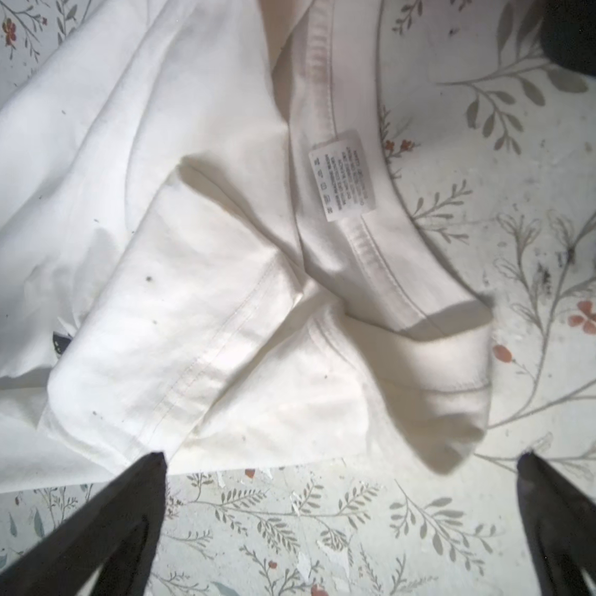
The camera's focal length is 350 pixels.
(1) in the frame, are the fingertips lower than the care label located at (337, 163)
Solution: yes
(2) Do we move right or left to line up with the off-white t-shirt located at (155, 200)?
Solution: left
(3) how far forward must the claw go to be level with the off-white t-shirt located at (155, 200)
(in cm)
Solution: 10.4 centimetres
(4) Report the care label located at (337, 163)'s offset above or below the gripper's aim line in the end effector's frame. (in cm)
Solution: up: 5.8 centimetres
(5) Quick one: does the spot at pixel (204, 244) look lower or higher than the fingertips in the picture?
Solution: higher
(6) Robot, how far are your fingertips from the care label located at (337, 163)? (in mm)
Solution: 110 millimetres
